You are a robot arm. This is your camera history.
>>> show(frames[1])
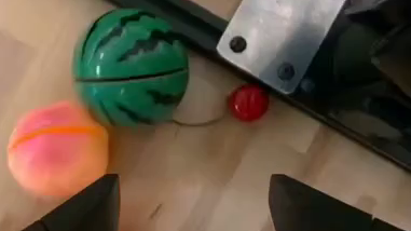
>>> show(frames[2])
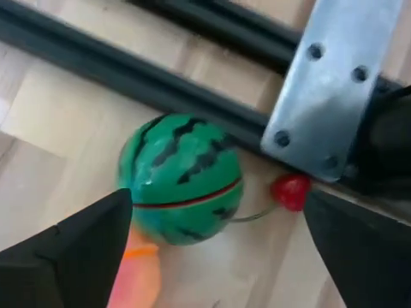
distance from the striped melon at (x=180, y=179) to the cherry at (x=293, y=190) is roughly 78 mm
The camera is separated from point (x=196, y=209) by 114 mm.
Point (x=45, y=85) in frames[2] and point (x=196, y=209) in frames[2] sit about 120 mm from each other.
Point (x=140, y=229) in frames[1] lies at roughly 216 mm from the camera.
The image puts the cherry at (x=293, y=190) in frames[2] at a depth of 161 mm.
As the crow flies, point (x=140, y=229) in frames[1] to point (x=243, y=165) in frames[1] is 75 mm.
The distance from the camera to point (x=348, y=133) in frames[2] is 159 mm.
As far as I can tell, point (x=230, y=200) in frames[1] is 221 mm from the camera.
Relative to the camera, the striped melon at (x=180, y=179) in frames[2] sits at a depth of 112 mm.
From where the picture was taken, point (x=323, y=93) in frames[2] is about 159 mm away.
